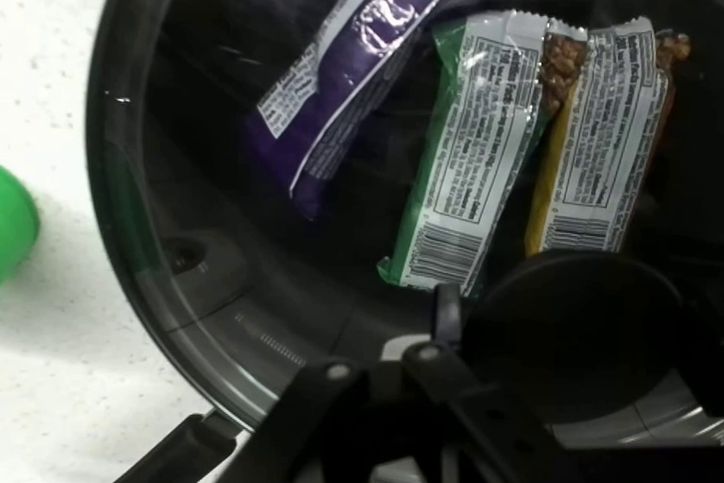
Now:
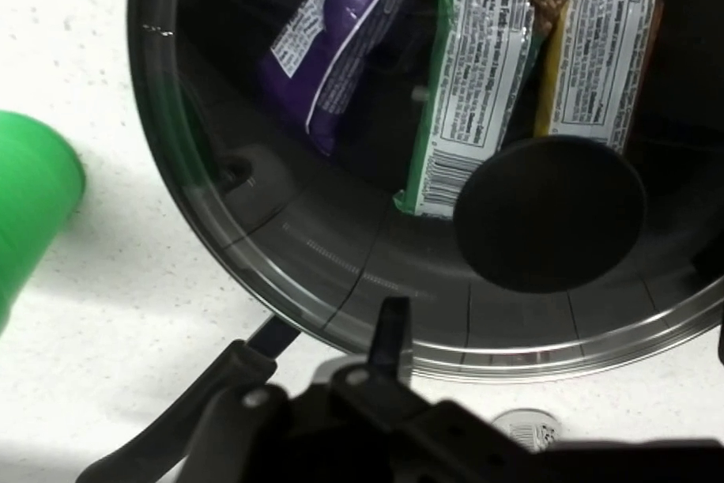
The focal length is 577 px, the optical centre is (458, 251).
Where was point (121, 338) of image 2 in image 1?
[64, 394]
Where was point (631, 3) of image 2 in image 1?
[642, 87]
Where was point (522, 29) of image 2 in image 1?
[529, 107]
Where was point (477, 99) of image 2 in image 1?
[476, 174]
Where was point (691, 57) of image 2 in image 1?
[697, 142]
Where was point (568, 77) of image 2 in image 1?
[572, 157]
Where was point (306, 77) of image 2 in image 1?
[292, 141]
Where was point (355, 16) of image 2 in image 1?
[352, 83]
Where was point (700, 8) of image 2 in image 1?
[710, 95]
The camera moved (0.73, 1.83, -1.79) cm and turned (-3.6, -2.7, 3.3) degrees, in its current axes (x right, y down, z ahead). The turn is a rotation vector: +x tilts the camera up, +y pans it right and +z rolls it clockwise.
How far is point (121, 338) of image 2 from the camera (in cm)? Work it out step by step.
Same point in image 1: (64, 394)
Lens distortion: small
Corrected for the turn = (64, 394) rotated by (3.6, 2.7, -3.3) degrees = (115, 373)
Parallax in y = 373 − 338 = 35 px
Pixels from centre = 373 − 251 = 122 px
Depth = (focal length × move down − pixels from centre × move ahead) ÷ parallax = (577 × 1.83 − 122 × (-1.79)) ÷ 35 = (1055.91 − (-218.38)) ÷ 35 = 1274.29 ÷ 35 = 36.4 cm
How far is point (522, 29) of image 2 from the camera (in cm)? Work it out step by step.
Same point in image 1: (529, 107)
Lens distortion: small
Corrected for the turn = (529, 107) rotated by (3.6, 2.7, -3.3) degrees = (549, 62)
Parallax in y = 62 − 29 = 33 px
Pixels from centre = 62 − 251 = -189 px
Depth = (focal length × move down − pixels from centre × move ahead) ÷ parallax = (577 × 1.83 − (-189) × (-1.79)) ÷ 33 = (1055.91 − 338.31) ÷ 33 = 717.6 ÷ 33 = 21.7 cm
